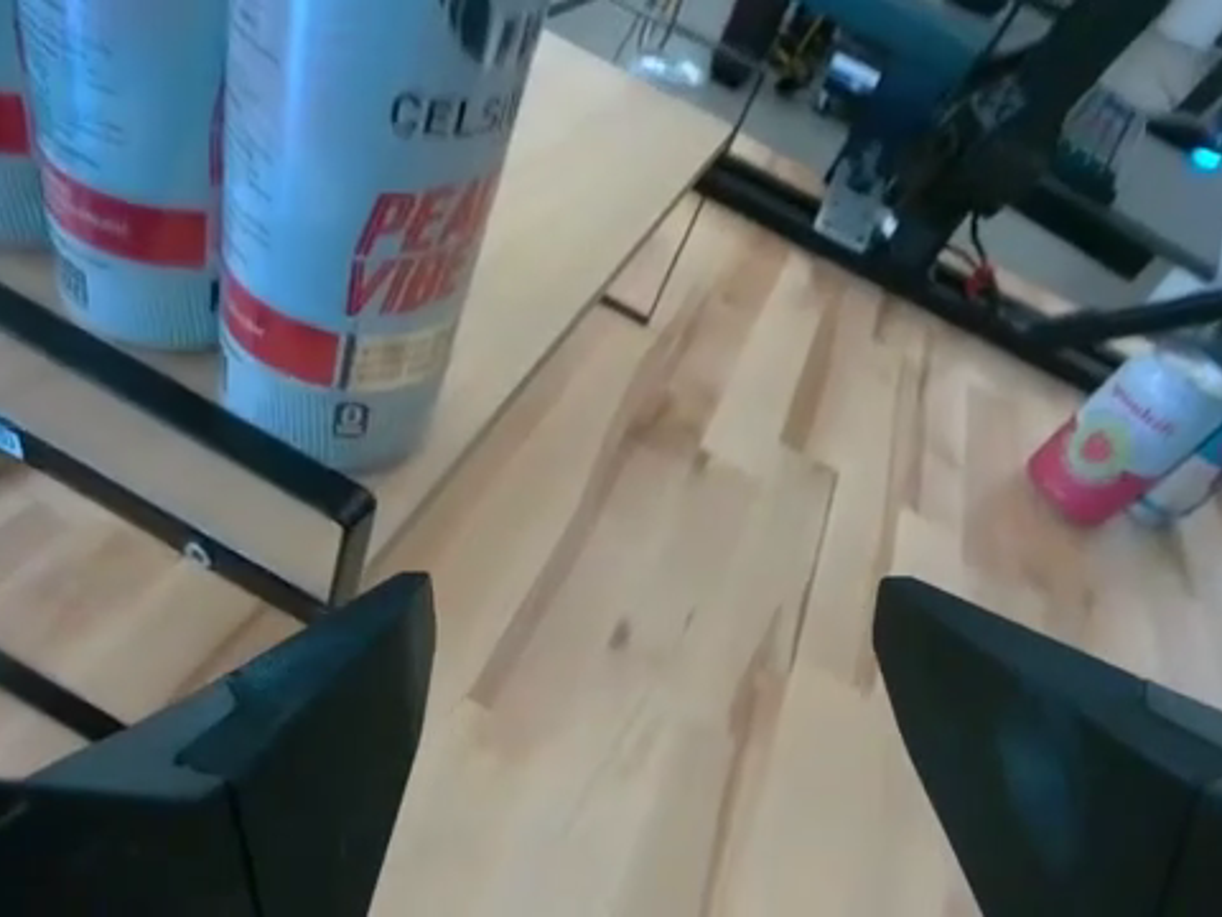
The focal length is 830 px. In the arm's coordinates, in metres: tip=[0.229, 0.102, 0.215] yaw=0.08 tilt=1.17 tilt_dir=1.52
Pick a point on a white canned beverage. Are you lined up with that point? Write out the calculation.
White canned beverage: pixel (375, 98)
Where the gripper would land if it went straight down: below the picture
Error right in the picture ≈ -0.055 m
Error up in the picture ≈ 0.082 m
Picture right, in the arm's axes = (cos(yaw), sin(yaw)) = (cos(0.08), sin(0.08)) = (0.997, 0.080)
Picture up, in the arm's axes = (-sin(yaw), cos(yaw)) = (-0.080, 0.997)
Move = error right × picture right + error up × picture up = -0.055 × (0.997, 0.080) + 0.082 × (-0.080, 0.997) = (-0.061, 0.077) m
Target = tip + move = (0.229, 0.102) + (-0.061, 0.077) = (0.168, 0.179) m
Length of the move = √((-0.061)² + 0.077²) = 0.098 m
Lined up (within 0.02 m)? 0.098 ≥ 0.02, so no
